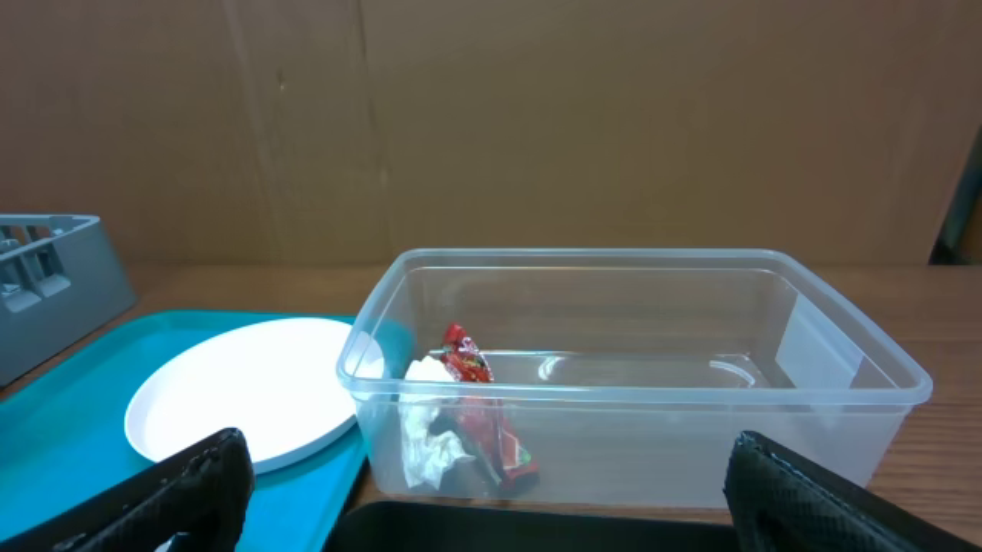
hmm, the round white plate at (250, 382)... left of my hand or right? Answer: Left!
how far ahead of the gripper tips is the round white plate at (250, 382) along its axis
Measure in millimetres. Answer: The round white plate at (250, 382) is 263 mm ahead.
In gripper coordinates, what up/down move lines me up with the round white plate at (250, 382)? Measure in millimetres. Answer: The up/down offset of the round white plate at (250, 382) from the tool axis, in the end effector's frame, is 181 mm down.
